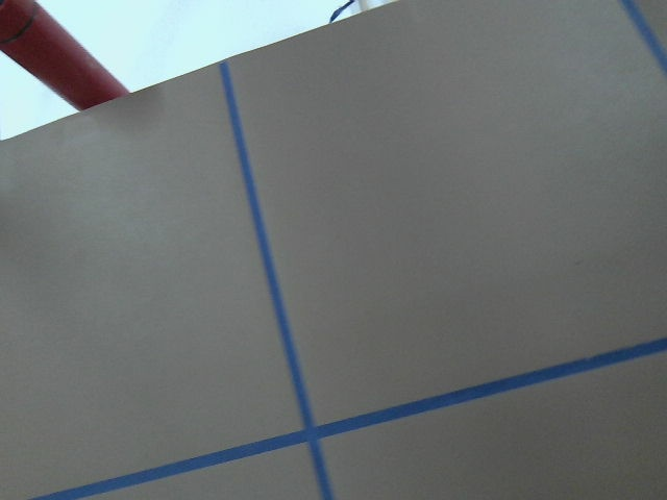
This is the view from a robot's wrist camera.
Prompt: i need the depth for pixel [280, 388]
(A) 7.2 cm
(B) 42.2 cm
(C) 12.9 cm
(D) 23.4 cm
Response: B

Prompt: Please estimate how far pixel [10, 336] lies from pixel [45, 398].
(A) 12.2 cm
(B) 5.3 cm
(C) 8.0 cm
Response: C

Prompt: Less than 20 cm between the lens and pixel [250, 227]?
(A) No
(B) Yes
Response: A

